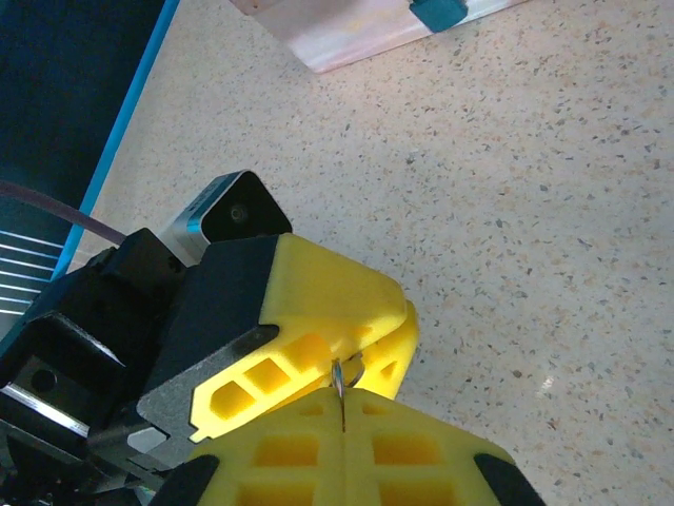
From the viewpoint of this photo, point (x=305, y=272) is 11 centimeters away.
The key seen at (x=338, y=380) is at a depth of 9 centimeters.
Point (x=98, y=63) sits 58 centimeters from the camera.
From the lens, point (x=428, y=432) is about 7 centimeters away.
